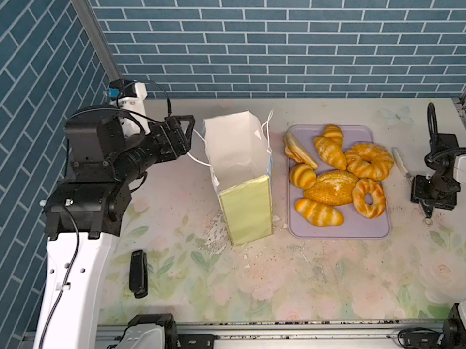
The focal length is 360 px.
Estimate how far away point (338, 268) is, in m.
0.877
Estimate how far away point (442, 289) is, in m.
0.844
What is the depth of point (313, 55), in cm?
115.2
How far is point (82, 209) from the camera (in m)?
0.432
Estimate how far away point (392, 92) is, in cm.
127.1
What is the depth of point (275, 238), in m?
0.925
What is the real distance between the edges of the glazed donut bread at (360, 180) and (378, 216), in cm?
10.6
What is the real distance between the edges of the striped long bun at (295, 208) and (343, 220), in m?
0.129
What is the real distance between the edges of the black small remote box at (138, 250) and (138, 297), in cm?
10.7
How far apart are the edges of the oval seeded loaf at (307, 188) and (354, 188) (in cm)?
12.6
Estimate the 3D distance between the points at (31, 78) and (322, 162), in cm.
76.5
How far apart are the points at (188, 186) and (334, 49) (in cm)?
60.9
